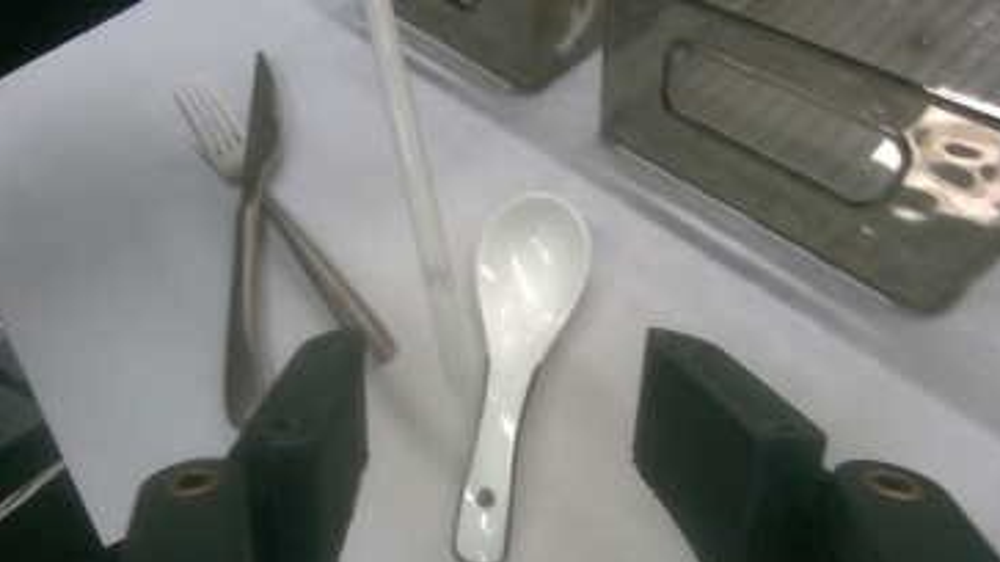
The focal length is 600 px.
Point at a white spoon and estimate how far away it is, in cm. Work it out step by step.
Position in the image: (535, 241)
Endpoints: (457, 519), (552, 197)
Apparent size = √((552 - 457)² + (519 - 197)²) = 336 px
True size ≈ 12.3 cm
Distance from the camera = focal length · true size / apparent size = 600 · 12.3 / 336 = 22.0 cm
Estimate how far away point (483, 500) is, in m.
0.19
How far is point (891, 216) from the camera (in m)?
0.18
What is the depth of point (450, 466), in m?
0.21
